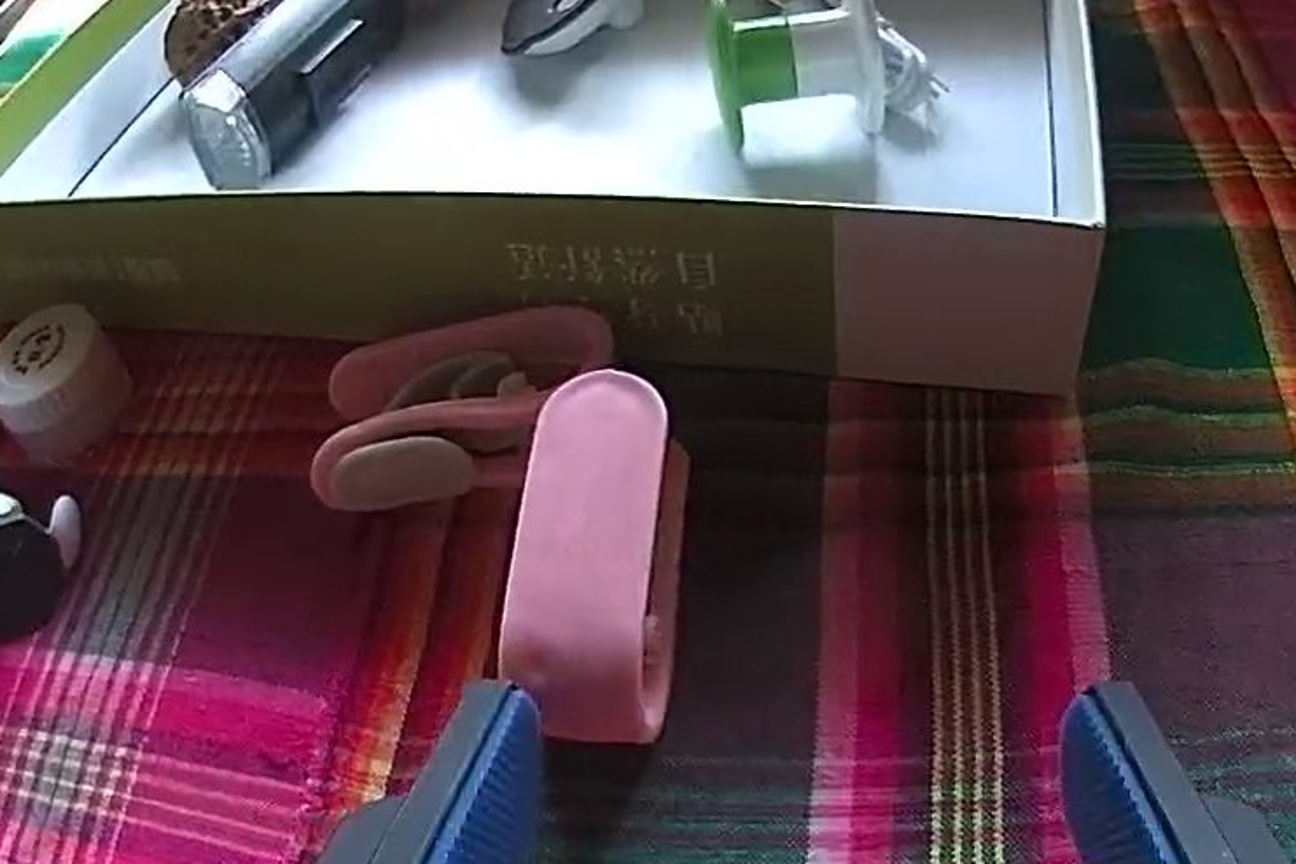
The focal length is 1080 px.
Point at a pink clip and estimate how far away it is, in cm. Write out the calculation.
Location: (600, 508)
Edge pixels: (577, 738), (612, 371)
Size in pixels = √((612 − 577)² + (738 − 371)²) = 369 px
Real size ≈ 4.8 cm
Depth = focal length × real size / size in pixels = 1080 × 4.8 / 369 = 14.0 cm
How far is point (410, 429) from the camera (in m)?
0.15
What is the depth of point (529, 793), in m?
0.11
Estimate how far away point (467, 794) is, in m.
0.09
